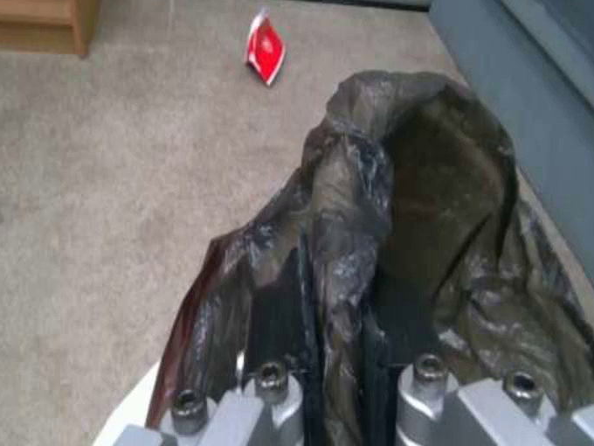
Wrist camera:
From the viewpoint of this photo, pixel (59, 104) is 87.2cm away.
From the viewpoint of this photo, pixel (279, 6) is 129.7cm away.
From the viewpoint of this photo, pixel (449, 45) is 126.5cm away.
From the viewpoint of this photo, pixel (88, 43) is 100.8cm away.
